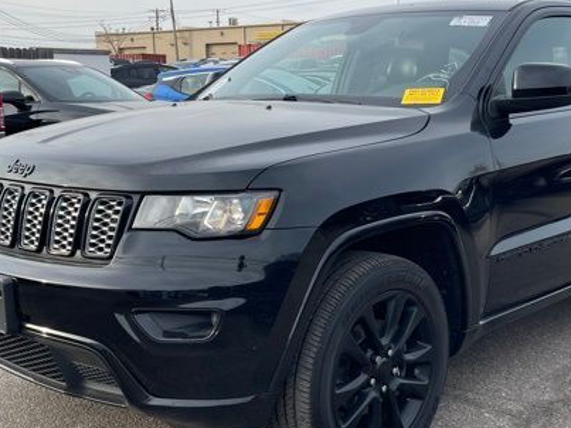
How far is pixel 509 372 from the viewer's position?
13.0ft

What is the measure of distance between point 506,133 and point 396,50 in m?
0.67

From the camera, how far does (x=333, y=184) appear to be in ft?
8.69

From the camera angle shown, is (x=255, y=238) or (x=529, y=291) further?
(x=529, y=291)

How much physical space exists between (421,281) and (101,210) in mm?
1118

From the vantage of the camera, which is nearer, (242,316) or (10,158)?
(242,316)

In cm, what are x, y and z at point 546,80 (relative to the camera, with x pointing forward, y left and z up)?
(326, -101, 52)

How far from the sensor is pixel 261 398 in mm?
2561

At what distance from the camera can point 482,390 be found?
373 cm

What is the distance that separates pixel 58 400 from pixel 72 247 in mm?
1262

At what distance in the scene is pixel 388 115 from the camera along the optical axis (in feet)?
10.3

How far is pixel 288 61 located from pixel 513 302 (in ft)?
5.22

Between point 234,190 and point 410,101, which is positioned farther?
point 410,101

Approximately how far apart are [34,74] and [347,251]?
7.01 m

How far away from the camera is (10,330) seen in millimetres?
2705

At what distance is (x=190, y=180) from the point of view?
8.31 feet

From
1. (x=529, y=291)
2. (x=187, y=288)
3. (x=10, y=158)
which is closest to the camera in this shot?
(x=187, y=288)

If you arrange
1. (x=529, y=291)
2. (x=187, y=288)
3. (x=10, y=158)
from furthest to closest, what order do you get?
(x=529, y=291), (x=10, y=158), (x=187, y=288)

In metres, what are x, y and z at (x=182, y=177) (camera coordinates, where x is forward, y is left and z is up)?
(2.54, 0.31, 0.11)

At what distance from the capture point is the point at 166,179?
2.54 metres

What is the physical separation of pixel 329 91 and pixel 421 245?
0.93 meters

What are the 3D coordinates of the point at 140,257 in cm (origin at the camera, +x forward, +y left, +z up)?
(250, 42, -13)

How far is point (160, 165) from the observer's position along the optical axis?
8.48 feet
